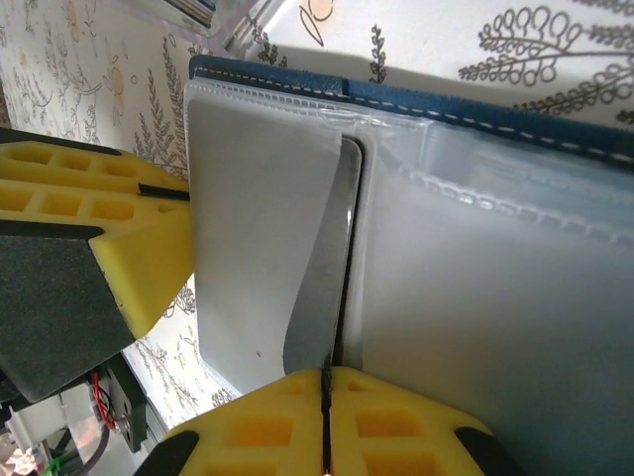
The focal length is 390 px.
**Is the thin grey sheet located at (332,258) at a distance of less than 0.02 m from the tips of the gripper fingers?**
no

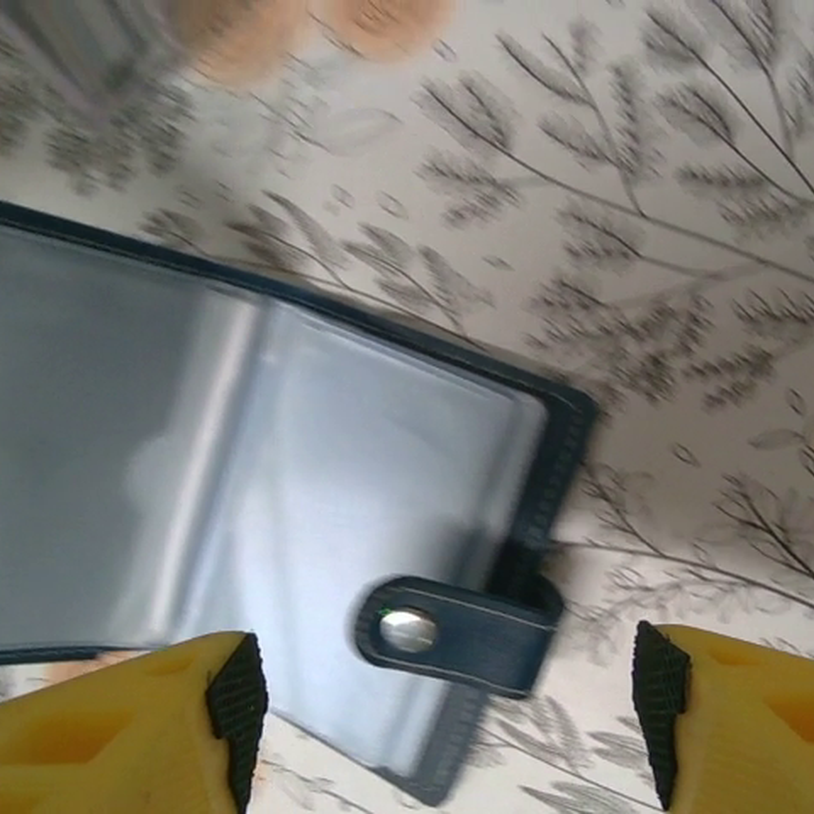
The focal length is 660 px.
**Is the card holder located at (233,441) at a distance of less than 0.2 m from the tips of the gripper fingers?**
yes

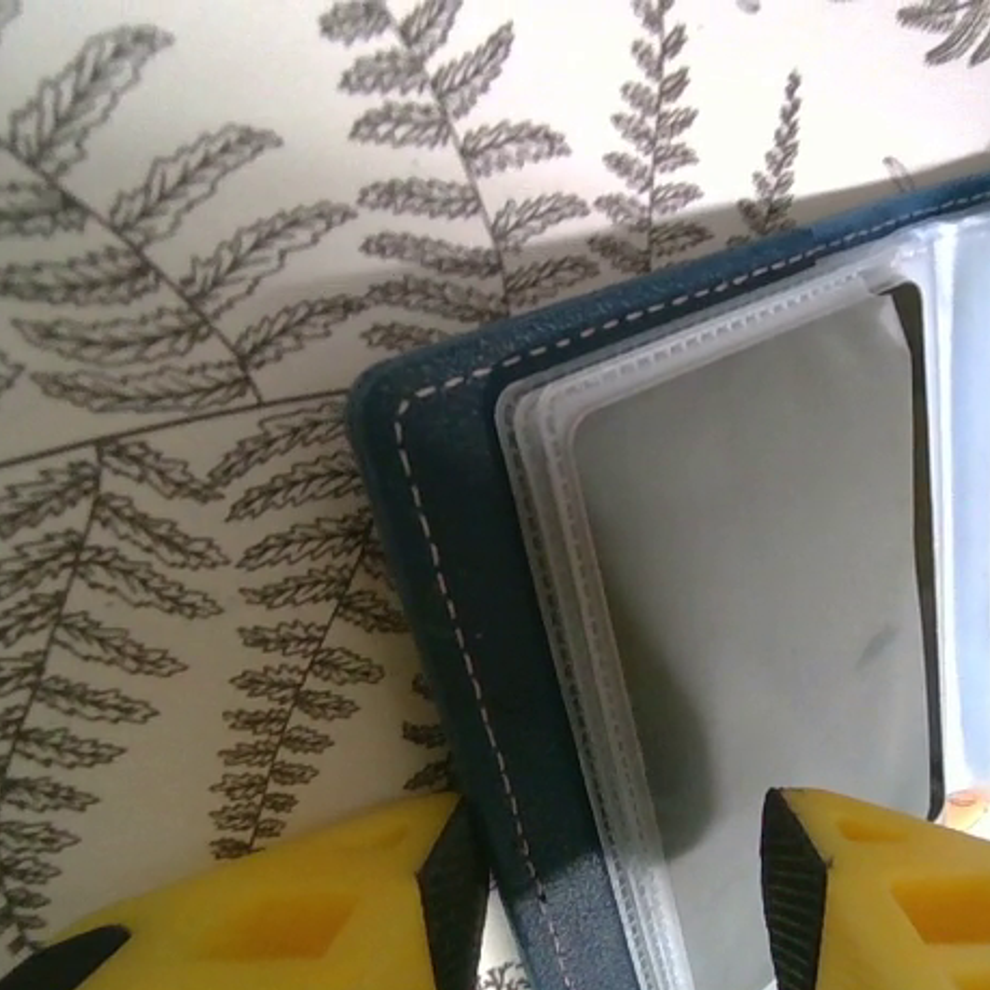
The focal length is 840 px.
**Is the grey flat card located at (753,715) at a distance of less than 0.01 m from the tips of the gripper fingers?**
no

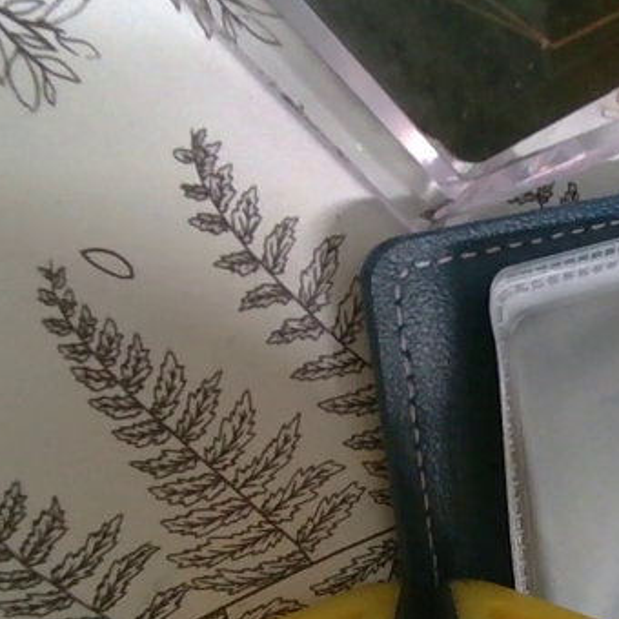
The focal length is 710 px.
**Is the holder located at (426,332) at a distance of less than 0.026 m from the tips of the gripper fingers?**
no

